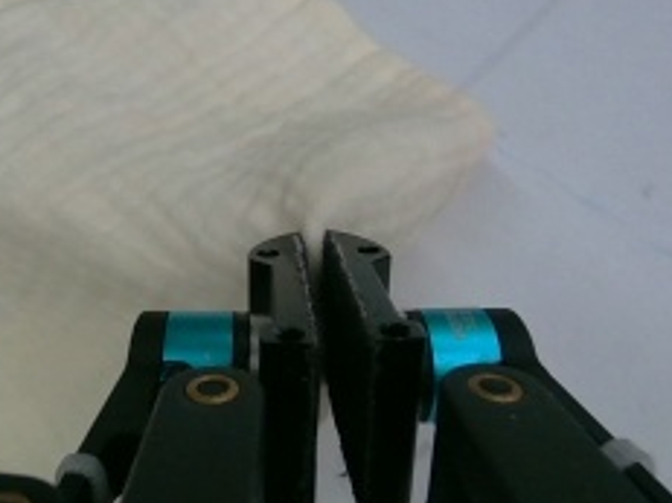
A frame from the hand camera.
Q: Which is closer to where the photo was taken from, the spot at (274, 379) or the spot at (600, 251)?
A: Pretty sure it's the spot at (274, 379).
Q: Need depth of the spot at (376, 27) from the camera. Answer in centimeters.
A: 20.0 cm or so.
Q: depth from camera for the spot at (644, 321)
Answer in centimeters.
A: The spot at (644, 321) sits about 15.4 cm away.
Q: Estimate how far the spot at (670, 158) lies from the spot at (600, 251) in the physical scene. Answer in centimeters.
A: Close to 3.5 cm.
Q: How far do you reckon the spot at (274, 379) is from the spot at (106, 341)? Answer in centimeters.
A: They're about 8.9 cm apart.
Q: how much further back is the spot at (670, 158) compared to the spot at (106, 341)
Answer in centimeters.
A: Looks like 2.6 cm.
Q: How far from the camera would you say the spot at (338, 373) is? Answer in centimeters.
A: Approximately 9.2 cm.
